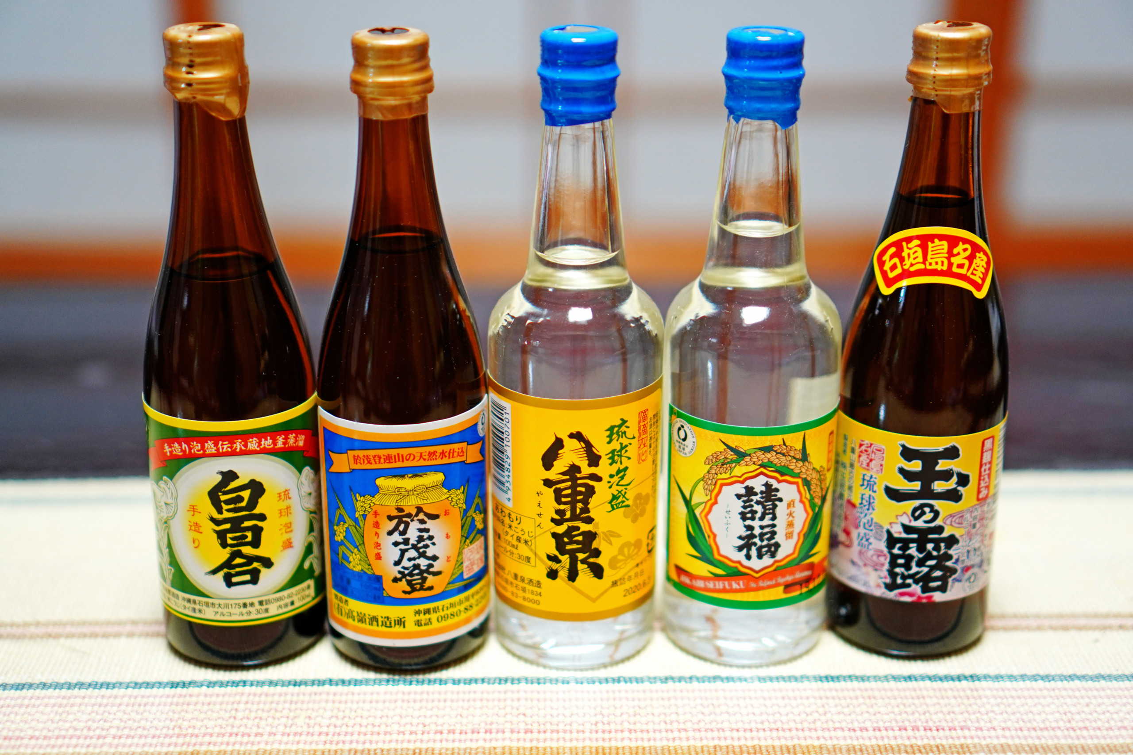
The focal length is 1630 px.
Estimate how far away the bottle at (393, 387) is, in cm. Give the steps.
Edges: (393, 28), (410, 671)
Physical size ≈ 16.8 cm
Apparent size = √((410 - 393)² + (671 - 28)²) = 643 px
Depth = focal length · physical size / apparent size = 1630 · 16.8 / 643 = 42.6 cm
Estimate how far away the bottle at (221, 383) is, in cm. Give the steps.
Edges: (213, 24), (242, 667)
Physical size ≈ 16.9 cm
Apparent size = √((242 - 213)² + (667 - 24)²) = 644 px
Depth = focal length · physical size / apparent size = 1630 · 16.9 / 644 = 42.8 cm
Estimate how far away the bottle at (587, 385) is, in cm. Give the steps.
Edges: (575, 24), (575, 669)
Physical size ≈ 16.9 cm
Apparent size = 669 - 24 = 645 px
Depth = focal length · physical size / apparent size = 1630 · 16.9 / 645 = 42.7 cm
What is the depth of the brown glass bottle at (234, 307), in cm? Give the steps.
Edges: (210, 24), (242, 668)
Physical size ≈ 16.9 cm
Apparent size = √((242 - 210)² + (668 - 24)²) = 645 px
Depth = focal length · physical size / apparent size = 1630 · 16.9 / 645 = 42.7 cm
